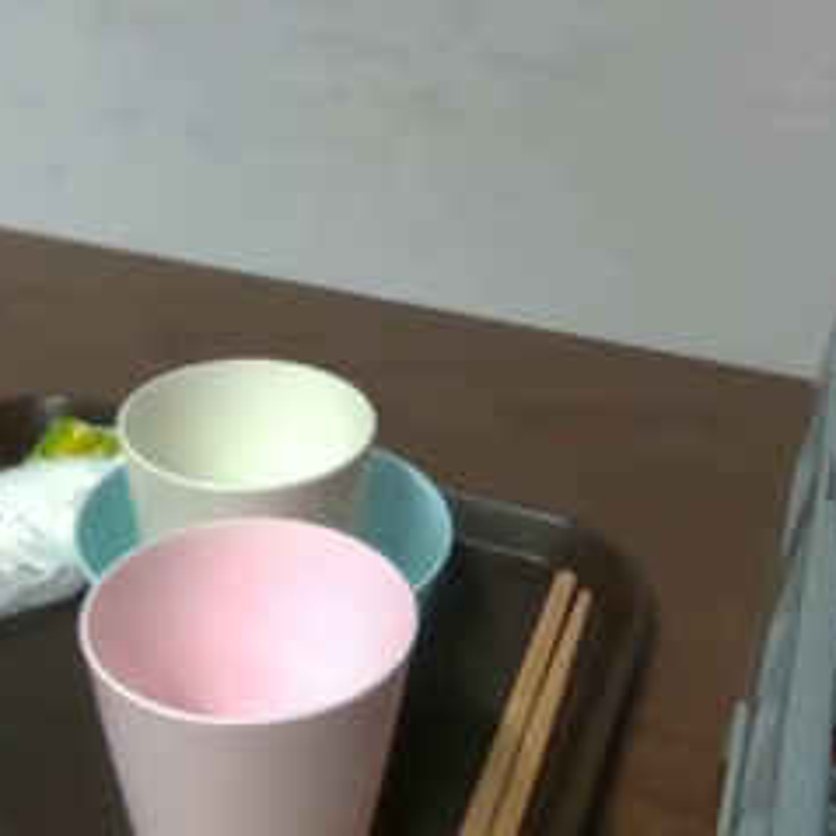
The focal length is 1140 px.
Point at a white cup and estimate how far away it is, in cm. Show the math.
Location: (250, 428)
Edge pixels: (124, 451), (372, 442)
Apparent size = √((372 − 124)² + (451 − 442)²) = 248 px
Real size ≈ 7.1 cm
Depth = focal length × real size ÷ apparent size = 1140 × 7.1 ÷ 248 = 32.6 cm
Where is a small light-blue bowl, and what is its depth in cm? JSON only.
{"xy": [404, 508], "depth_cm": 37.9}
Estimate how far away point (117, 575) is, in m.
0.266
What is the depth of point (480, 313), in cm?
64.9
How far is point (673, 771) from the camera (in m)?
0.344
